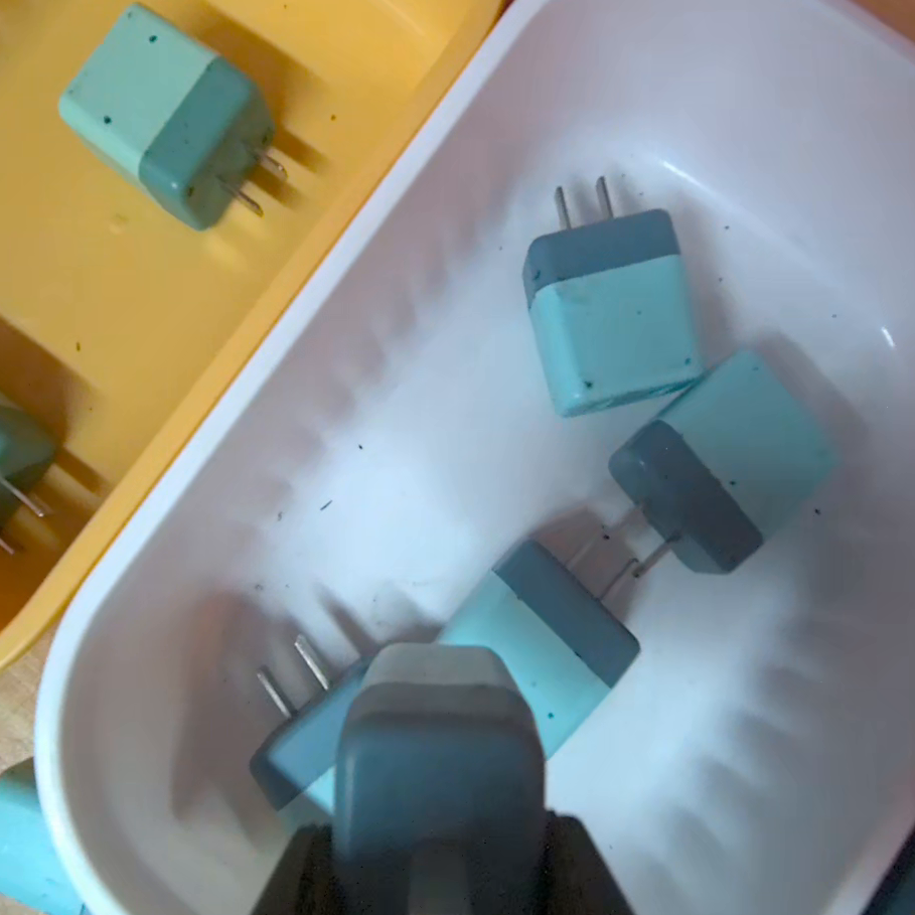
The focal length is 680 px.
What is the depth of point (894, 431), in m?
0.202
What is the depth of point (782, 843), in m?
0.158
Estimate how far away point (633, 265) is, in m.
0.184
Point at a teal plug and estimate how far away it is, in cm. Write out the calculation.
Pixel: (609, 304)
Edges: (590, 225), (634, 400)
Size in pixels = √((634 − 590)² + (400 − 225)²) = 180 px
Actual size ≈ 4.7 cm
Distance = focal length × actual size / size in pixels = 680 × 4.7 / 180 = 17.8 cm
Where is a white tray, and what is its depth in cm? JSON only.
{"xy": [904, 246], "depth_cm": 18.9}
